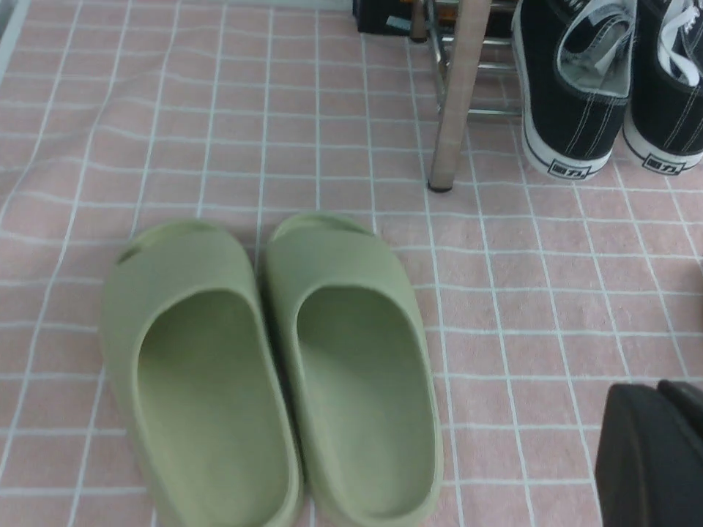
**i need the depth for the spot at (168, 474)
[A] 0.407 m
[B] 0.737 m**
A

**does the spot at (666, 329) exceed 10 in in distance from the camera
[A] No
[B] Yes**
B

